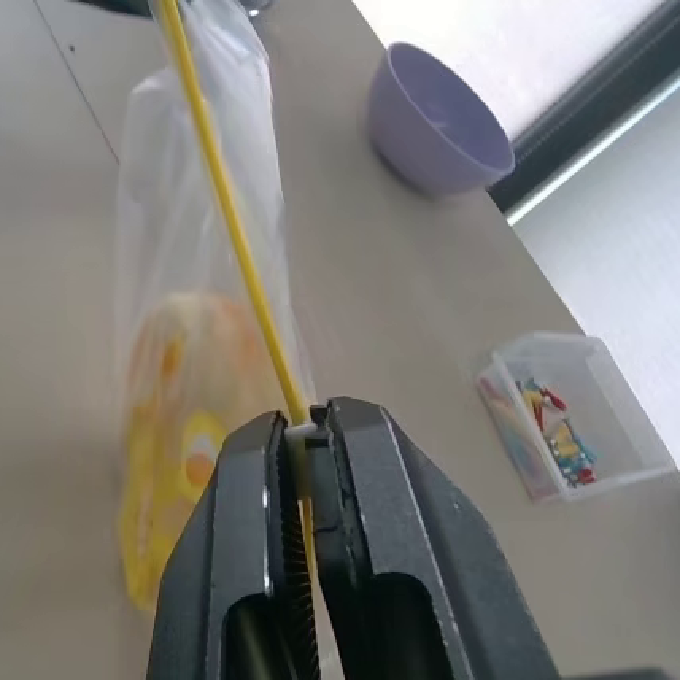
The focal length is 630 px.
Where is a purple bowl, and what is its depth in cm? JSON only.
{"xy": [432, 127], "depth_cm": 46.7}
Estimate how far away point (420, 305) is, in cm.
42.4
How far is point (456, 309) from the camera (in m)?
0.45
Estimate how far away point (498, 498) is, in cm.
35.9
